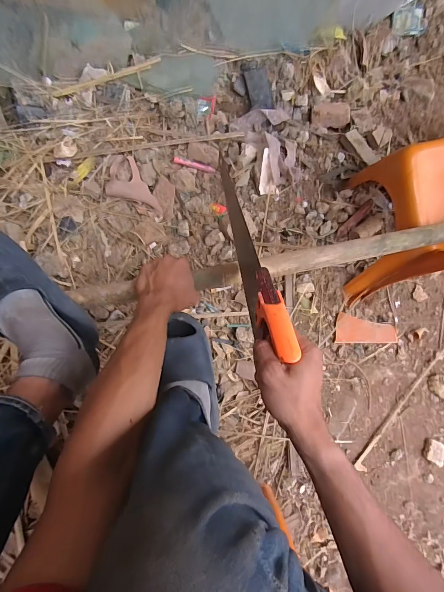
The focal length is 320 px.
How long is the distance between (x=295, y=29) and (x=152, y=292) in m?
0.741

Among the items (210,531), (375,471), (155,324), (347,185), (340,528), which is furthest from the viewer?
(347,185)

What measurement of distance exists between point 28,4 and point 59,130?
20.4 centimetres

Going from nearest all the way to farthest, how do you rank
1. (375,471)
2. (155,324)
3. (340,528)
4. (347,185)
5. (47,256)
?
(340,528) → (155,324) → (47,256) → (375,471) → (347,185)

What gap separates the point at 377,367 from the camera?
748mm

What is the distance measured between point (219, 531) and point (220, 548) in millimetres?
10

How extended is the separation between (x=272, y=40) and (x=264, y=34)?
0.91 inches

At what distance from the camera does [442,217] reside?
64.0cm

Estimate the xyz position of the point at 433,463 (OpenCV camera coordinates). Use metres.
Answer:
(0.480, 0.380, 0.720)

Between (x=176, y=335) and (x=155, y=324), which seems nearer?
(x=155, y=324)

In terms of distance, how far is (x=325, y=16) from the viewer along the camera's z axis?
0.773 metres

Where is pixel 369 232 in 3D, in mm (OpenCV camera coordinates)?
(347, -148, 762)

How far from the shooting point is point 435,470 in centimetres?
72.0

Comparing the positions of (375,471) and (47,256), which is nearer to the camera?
(47,256)

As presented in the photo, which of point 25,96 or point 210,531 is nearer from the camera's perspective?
point 210,531

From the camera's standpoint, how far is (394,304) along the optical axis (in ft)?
2.571

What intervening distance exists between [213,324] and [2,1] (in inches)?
28.11

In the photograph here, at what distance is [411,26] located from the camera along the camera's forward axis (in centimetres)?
86.3

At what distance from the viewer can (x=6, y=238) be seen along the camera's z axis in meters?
0.498

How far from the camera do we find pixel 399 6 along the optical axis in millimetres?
854

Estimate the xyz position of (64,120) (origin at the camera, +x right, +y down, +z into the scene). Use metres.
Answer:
(-0.333, -0.371, 0.697)

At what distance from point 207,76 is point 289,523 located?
1.019m

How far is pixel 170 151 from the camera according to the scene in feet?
2.405
